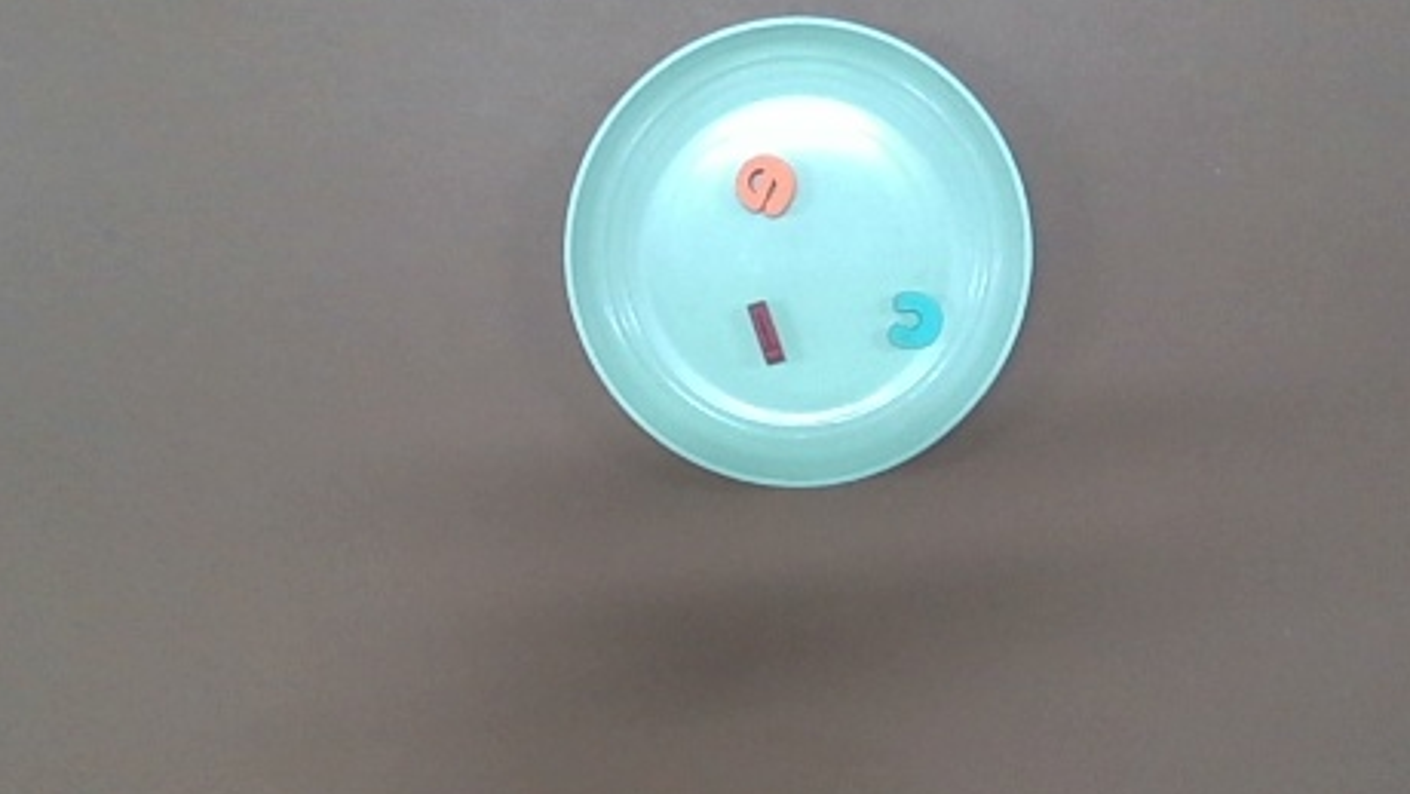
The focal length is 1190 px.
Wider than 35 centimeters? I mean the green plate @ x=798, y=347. no
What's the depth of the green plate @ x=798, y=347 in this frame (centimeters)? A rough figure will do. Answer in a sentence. The camera sees the green plate @ x=798, y=347 at a depth of 53 centimeters.
